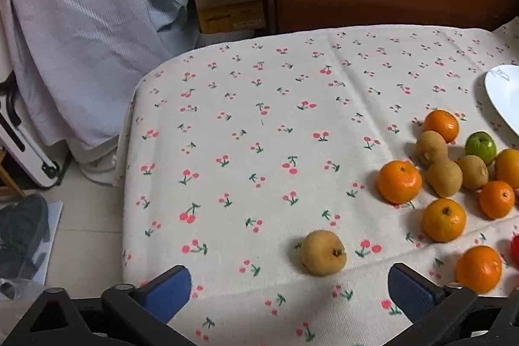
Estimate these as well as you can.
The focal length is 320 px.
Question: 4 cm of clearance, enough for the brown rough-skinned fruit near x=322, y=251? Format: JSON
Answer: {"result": true}

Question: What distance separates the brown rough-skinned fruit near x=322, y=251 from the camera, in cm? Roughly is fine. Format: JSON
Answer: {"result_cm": 19}

